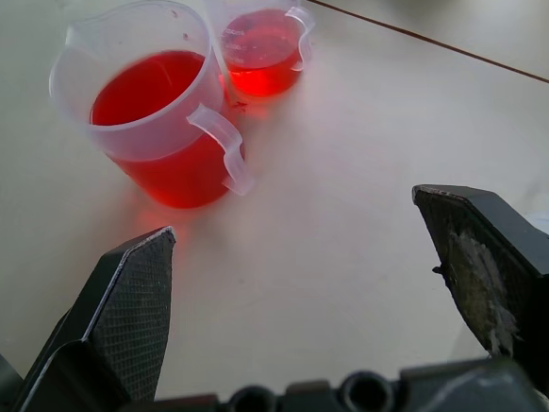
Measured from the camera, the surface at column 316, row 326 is 22.1 cm away.
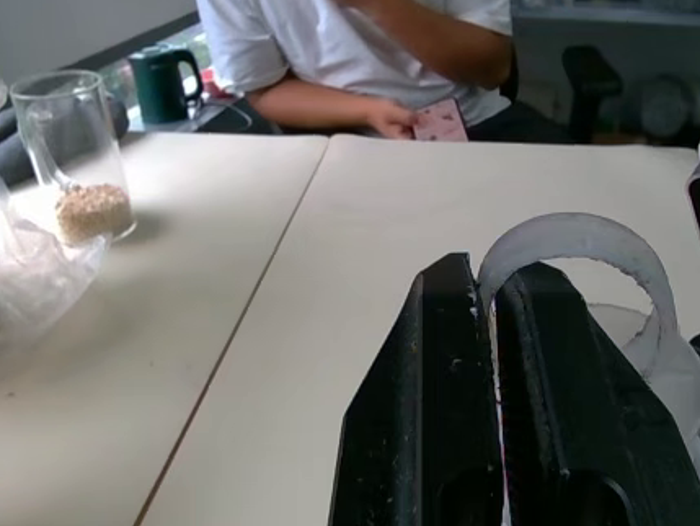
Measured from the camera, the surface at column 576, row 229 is 8.9 cm away.
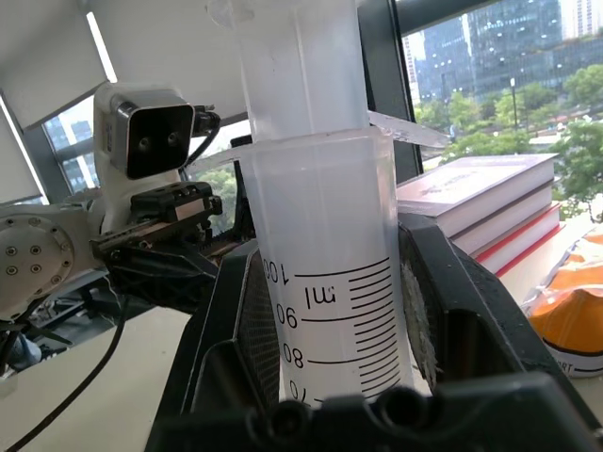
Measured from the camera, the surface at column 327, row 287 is 7.9 cm away.
